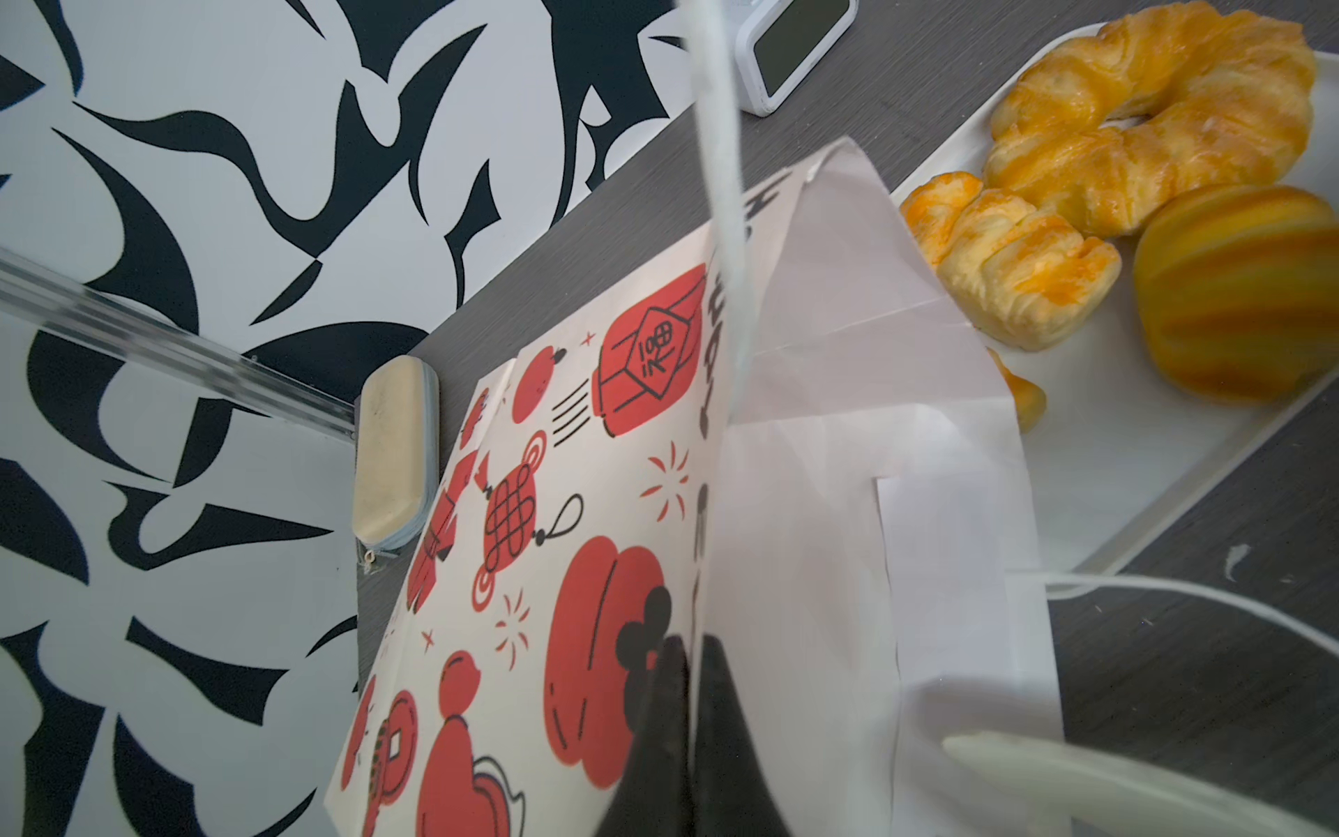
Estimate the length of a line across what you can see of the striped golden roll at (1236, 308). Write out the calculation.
Physical size: about 8.8 cm
Edge pixels: (1236, 185), (1236, 402)
Size in pixels = 402 - 185 = 217 px
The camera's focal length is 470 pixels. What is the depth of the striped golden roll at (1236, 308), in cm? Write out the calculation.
Distance = focal length * physical size / size in pixels = 470 * 8.8 / 217 = 19.1 cm
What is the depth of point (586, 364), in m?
0.18
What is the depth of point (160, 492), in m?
0.41
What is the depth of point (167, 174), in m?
0.40
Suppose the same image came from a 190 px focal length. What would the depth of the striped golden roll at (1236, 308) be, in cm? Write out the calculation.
Distance = focal length * physical size / size in pixels = 190 * 8.8 / 217 = 7.7 cm
